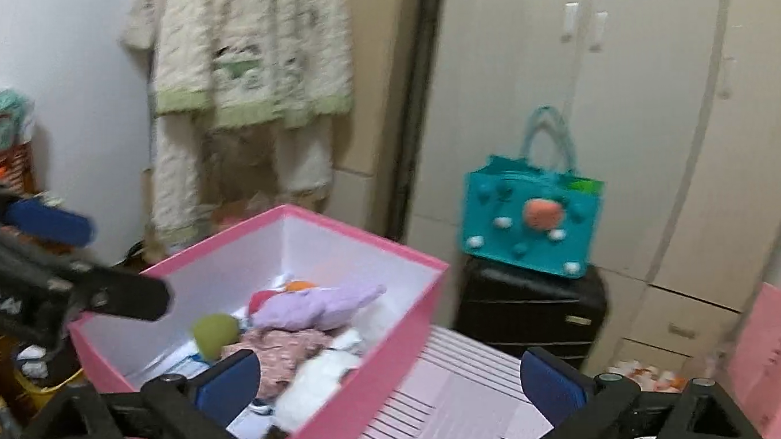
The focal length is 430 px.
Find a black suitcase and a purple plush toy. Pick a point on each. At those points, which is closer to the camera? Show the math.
Black suitcase: pixel (511, 309), depth ≈ 90.7 cm
Purple plush toy: pixel (320, 309), depth ≈ 35.1 cm
Compare the depths: 35.1 < 90.7
Closer: purple plush toy
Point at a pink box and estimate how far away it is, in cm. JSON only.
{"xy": [212, 277], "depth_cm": 39.4}
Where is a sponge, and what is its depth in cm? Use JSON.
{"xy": [215, 332], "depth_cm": 35.3}
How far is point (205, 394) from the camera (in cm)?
10.2
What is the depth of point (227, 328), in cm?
36.0
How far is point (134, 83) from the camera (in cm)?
116.7
